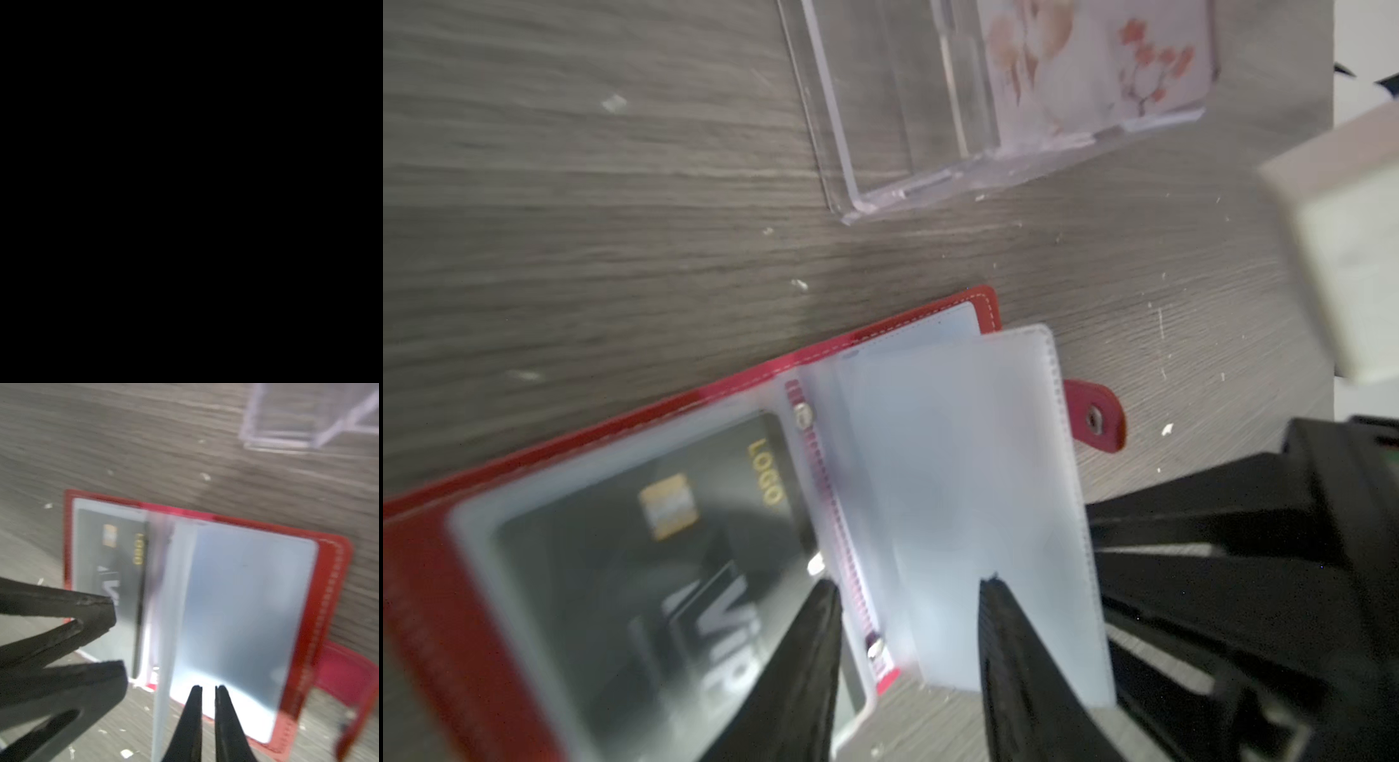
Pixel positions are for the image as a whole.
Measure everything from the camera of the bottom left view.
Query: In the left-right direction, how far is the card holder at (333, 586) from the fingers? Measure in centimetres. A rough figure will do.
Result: Right by 5 cm.
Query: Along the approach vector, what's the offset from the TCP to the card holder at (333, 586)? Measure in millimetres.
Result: 14 mm.
